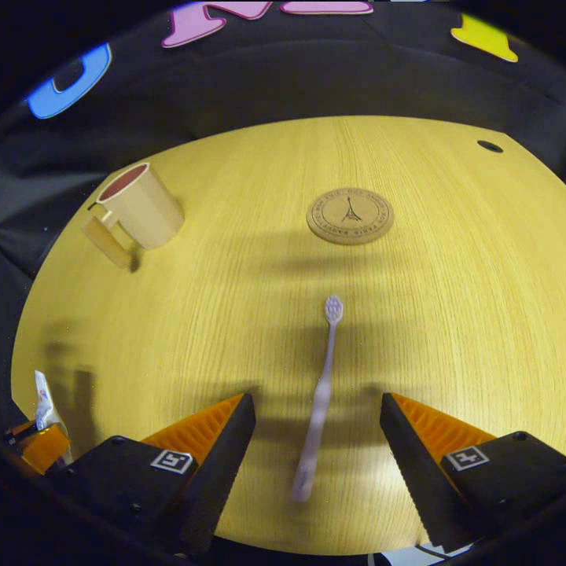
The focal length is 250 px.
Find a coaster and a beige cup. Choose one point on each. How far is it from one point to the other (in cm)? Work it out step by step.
Coaster: pixel (352, 215), depth: about 24.8 cm
Beige cup: pixel (138, 205), depth: about 21.6 cm
Gap in the image plane: about 23.0 cm
Depth gap = 24.8 - 21.6 = 3.2 cm
Straight-line distance = sqrt(gap in the image plane^2 + depth gap^2) = sqrt(23.0^2 + 3.2^2) = 23.2 cm
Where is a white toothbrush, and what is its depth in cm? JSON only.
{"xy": [334, 307], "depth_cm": 20.1}
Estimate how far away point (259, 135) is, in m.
0.414
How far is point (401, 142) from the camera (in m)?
0.339
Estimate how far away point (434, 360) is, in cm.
16.7
